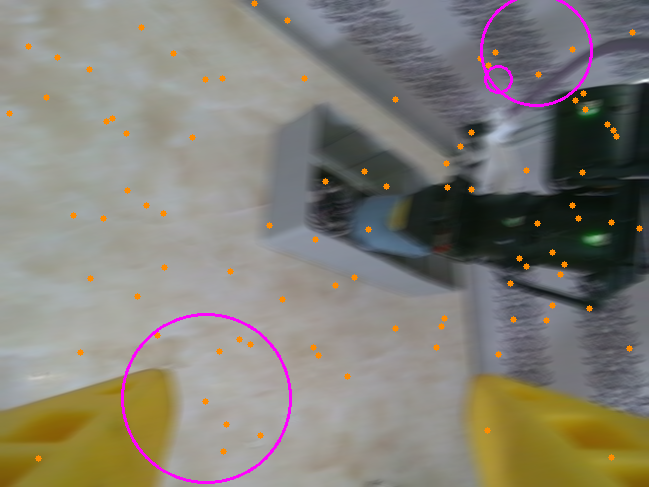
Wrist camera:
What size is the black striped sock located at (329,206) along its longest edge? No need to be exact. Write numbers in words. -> Six centimetres
